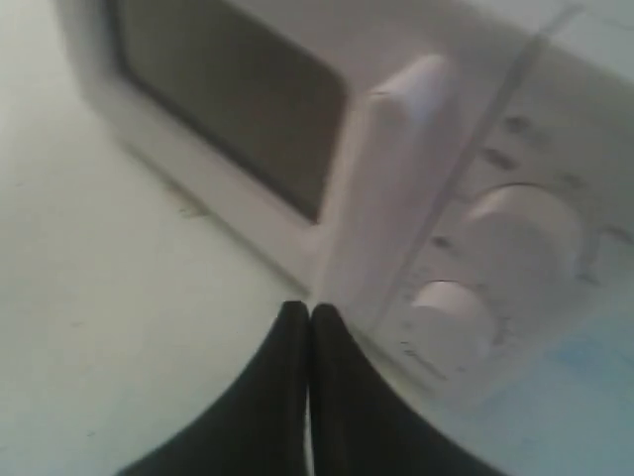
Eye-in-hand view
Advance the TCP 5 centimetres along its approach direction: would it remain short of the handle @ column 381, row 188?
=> yes
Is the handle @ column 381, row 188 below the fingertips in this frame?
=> no
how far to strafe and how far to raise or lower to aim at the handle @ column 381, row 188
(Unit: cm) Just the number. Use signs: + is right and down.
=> [2.8, -1.4]
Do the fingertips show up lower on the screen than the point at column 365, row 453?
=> no
